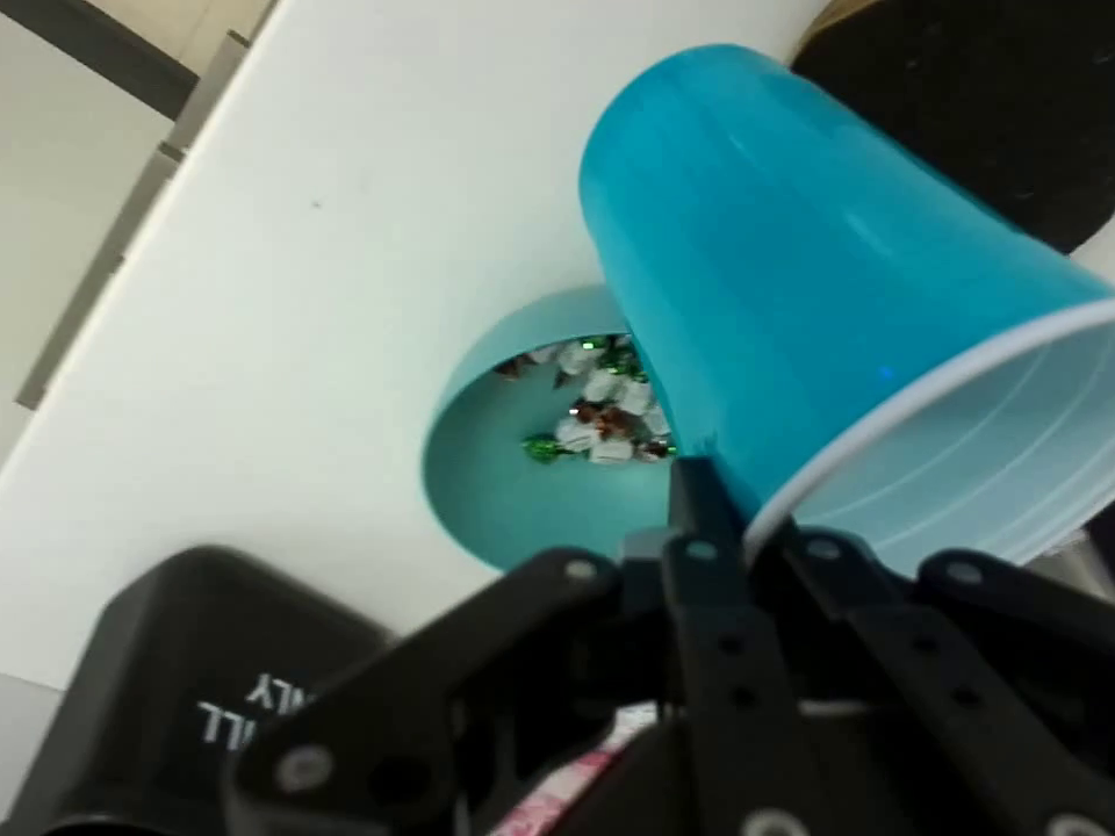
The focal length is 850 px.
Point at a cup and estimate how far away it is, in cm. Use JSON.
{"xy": [795, 254], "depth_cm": 15.0}
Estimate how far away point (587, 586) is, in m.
0.12
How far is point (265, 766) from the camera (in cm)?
8.4
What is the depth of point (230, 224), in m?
0.35
